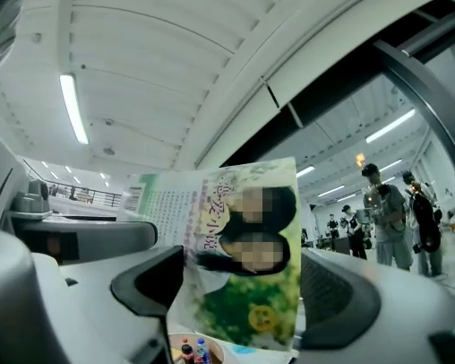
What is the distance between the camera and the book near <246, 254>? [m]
Estimated at 0.096 m.
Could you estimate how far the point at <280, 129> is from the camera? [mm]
It's about 1221 mm away.
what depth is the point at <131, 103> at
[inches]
Roughly 56.7 in.
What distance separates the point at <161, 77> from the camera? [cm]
About 122.8 cm.
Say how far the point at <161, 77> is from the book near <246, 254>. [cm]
About 184.0 cm.
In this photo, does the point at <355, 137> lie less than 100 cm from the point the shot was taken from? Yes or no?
no
